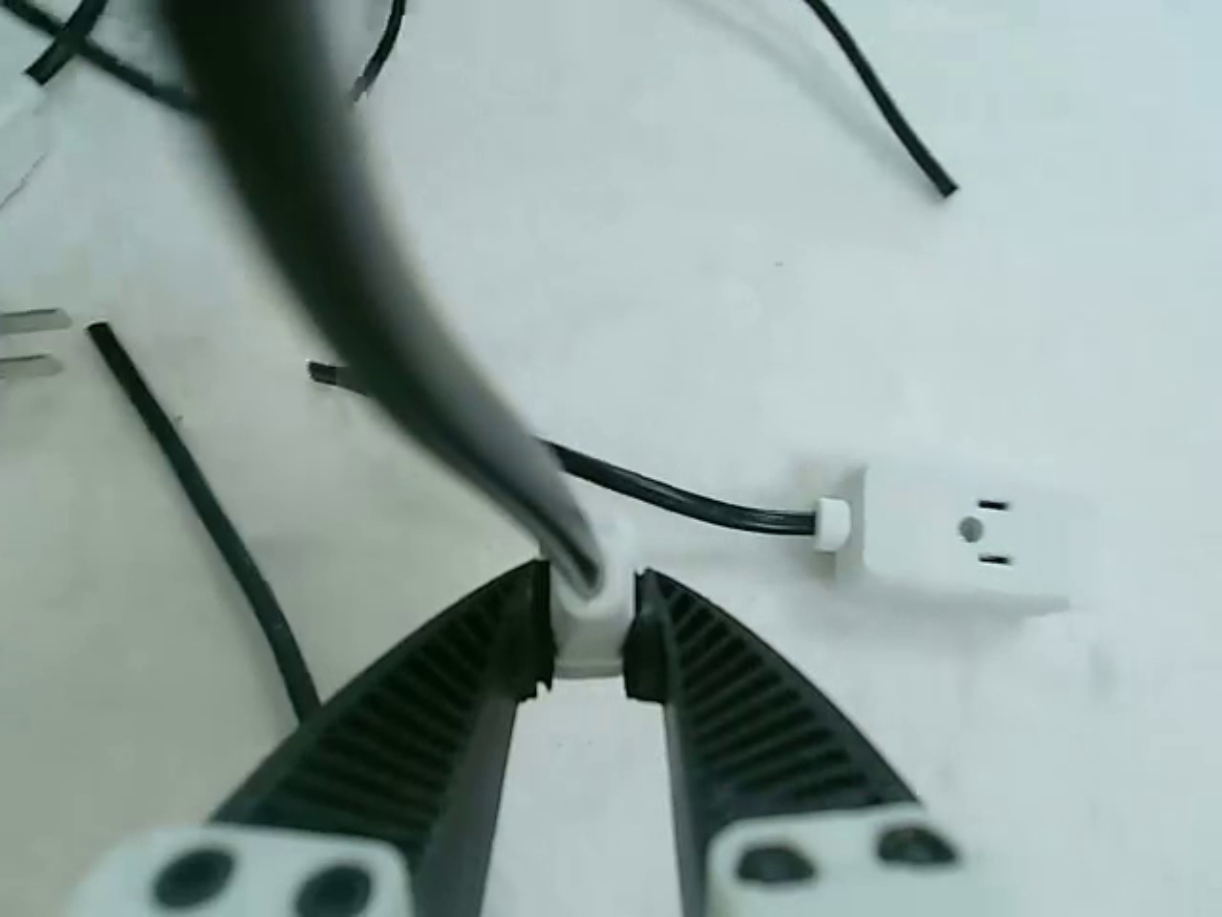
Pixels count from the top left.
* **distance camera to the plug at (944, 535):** 18 centimeters
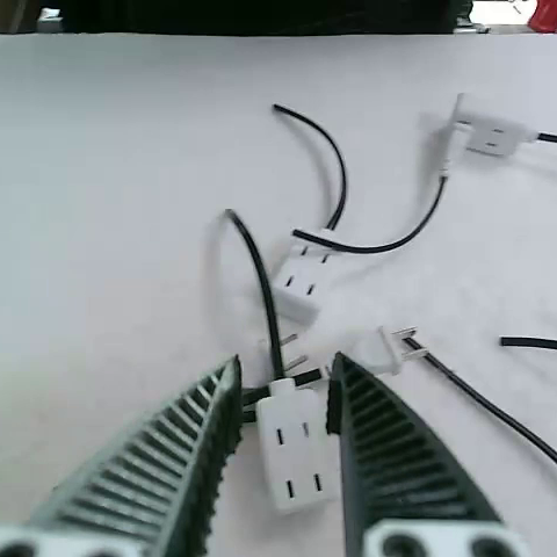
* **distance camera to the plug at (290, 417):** 26 centimeters
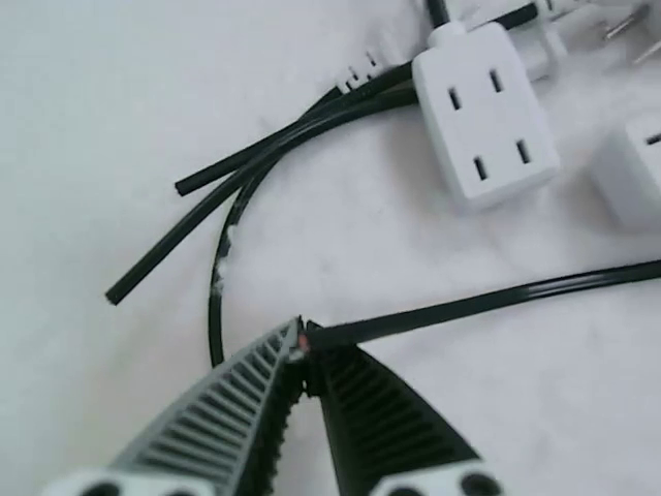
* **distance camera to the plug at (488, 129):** 14 centimeters
